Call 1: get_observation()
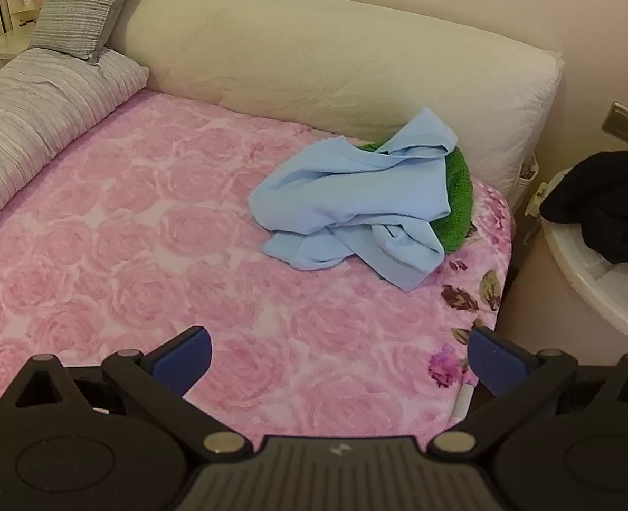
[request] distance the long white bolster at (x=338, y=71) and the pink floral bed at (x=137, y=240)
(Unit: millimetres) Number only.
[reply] 489
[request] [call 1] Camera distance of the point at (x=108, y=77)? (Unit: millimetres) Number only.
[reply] 797
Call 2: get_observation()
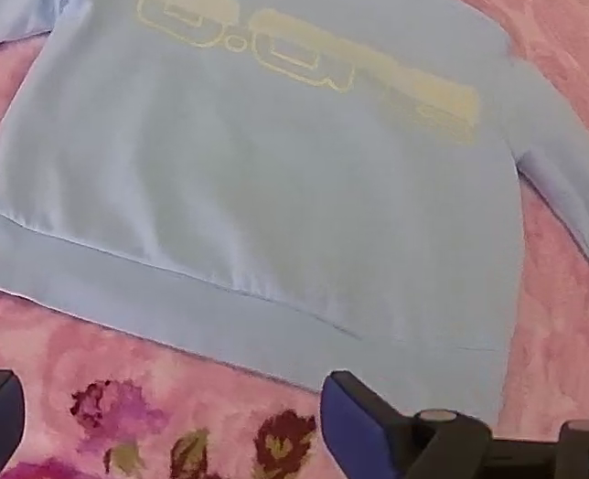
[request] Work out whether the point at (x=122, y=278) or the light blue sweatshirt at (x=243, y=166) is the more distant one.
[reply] light blue sweatshirt at (x=243, y=166)
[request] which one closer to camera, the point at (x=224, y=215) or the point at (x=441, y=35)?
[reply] point at (x=224, y=215)
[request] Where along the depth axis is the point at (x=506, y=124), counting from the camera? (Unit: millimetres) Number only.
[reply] 670
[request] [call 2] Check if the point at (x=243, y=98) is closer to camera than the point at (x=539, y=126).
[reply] yes
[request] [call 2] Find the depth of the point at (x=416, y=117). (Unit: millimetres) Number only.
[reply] 635
